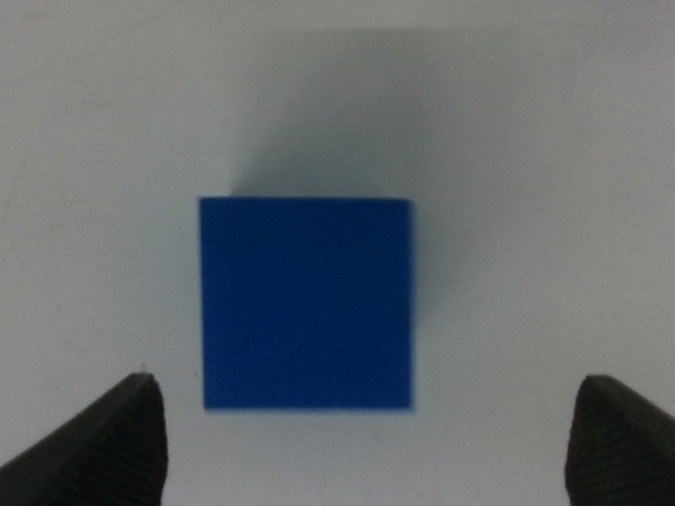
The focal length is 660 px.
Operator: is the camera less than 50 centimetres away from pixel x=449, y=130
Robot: yes
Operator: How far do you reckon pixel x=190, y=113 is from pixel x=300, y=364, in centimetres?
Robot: 9.3 centimetres
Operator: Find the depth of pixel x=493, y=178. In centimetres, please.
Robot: 20.5 centimetres
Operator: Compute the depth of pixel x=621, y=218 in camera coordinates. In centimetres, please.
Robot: 20.6 centimetres
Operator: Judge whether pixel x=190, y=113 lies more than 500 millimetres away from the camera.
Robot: no
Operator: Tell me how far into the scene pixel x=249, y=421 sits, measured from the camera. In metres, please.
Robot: 0.213 metres
